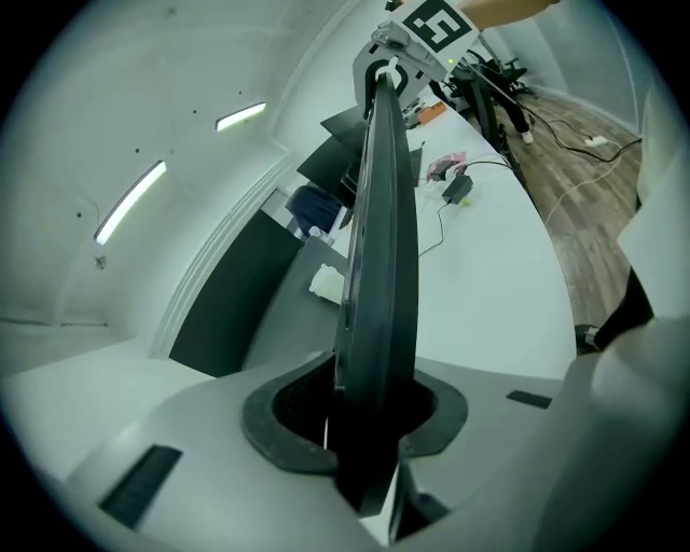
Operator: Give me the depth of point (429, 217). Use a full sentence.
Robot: Point (429, 217) has a depth from the camera of 0.51 m.
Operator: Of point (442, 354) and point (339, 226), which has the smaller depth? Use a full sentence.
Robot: Looking at point (442, 354) and point (339, 226), the camera sits closer to point (442, 354).
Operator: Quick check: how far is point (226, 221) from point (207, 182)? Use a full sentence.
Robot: The segment joining point (226, 221) and point (207, 182) has a length of 0.97 m.
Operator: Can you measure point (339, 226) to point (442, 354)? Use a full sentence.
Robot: Point (339, 226) and point (442, 354) are 1.13 m apart.
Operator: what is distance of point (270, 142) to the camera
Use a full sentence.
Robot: In this image, the depth of point (270, 142) is roughly 3.44 m.
